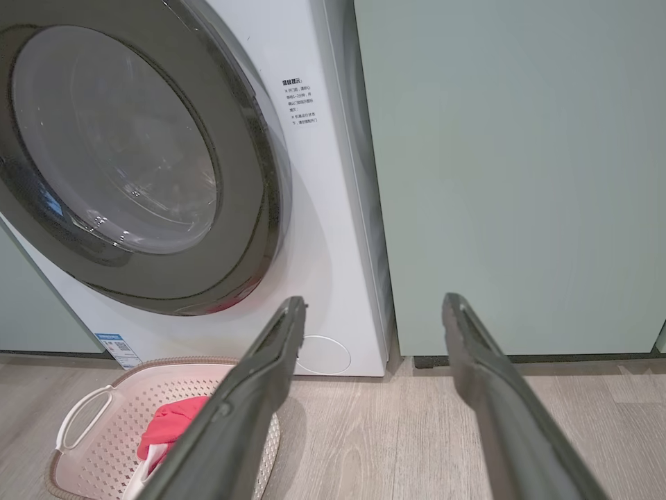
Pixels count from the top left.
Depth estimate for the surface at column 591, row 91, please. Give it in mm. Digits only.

318

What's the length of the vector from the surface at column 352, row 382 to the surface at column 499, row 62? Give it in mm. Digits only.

588

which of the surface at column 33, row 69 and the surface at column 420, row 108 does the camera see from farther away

surface at column 33, row 69

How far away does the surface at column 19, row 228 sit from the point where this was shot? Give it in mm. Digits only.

561

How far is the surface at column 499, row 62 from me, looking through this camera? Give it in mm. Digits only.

325

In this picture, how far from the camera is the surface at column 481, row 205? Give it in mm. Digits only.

411

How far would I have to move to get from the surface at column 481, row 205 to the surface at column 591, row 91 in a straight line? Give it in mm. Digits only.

164

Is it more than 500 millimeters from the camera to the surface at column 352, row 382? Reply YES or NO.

YES

